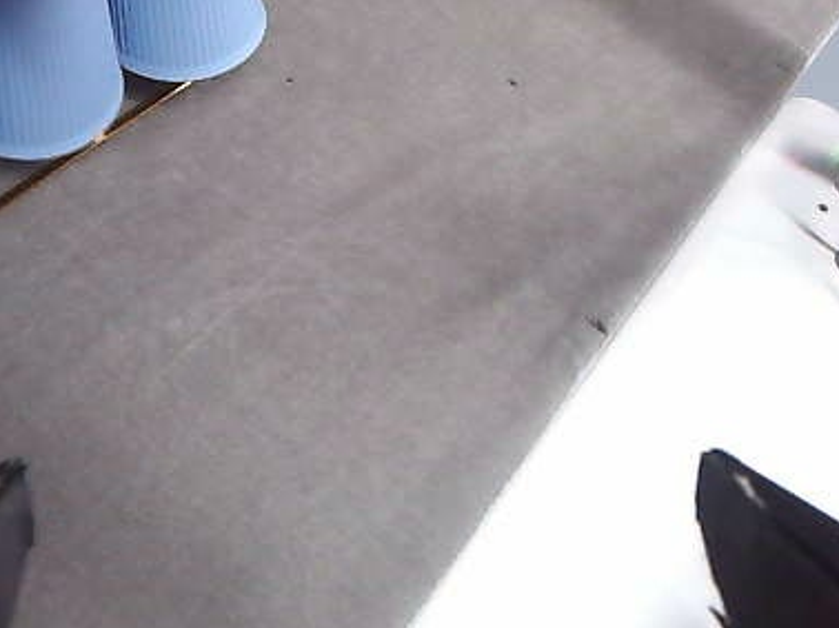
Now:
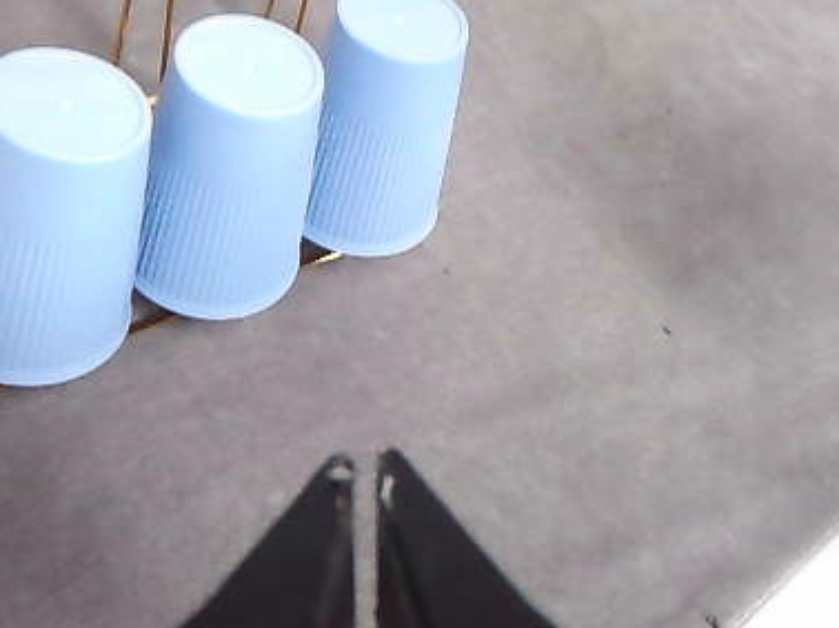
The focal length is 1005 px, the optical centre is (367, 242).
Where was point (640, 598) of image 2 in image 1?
[530, 322]
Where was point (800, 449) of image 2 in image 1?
[653, 157]
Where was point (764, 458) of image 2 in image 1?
[622, 173]
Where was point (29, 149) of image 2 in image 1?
out of view
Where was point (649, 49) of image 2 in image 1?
out of view
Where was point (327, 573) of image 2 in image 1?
on the gripper
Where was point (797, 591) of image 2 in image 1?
[670, 279]
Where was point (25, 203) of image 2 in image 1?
out of view
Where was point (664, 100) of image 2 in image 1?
out of view
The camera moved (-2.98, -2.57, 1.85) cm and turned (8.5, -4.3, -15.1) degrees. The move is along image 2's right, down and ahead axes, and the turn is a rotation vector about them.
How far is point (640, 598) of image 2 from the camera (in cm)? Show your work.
Same point in image 1: (530, 322)
Lens distortion: small
Corrected for the turn = (530, 322) rotated by (-8.5, 4.3, 15.1) degrees = (565, 528)
Parallax in x = 565 - 640 = -75 px
Pixels from centre = 565 - 367 = 198 px
Depth = (focal length × move right - pixels from centre × move ahead) / parallax = (1005 × (-2.98) - 198 × 1.85) / (-75) = (-2994.9 - 366.3) / (-75) = -3361.2 / (-75) = 44.8 cm
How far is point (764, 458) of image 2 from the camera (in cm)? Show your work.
Same point in image 1: (622, 173)
Lens distortion: small
Corrected for the turn = (622, 173) rotated by (-8.5, 4.3, 15.1) degrees = (695, 402)
Parallax in x = 695 - 764 = -69 px
Pixels from centre = 695 - 367 = 328 px
Depth = (focal length × move right - pixels from centre × move ahead) / parallax = (1005 × (-2.98) - 328 × 1.85) / (-69) = (-2994.9 - 606.8) / (-69) = -3601.7 / (-69) = 52.2 cm
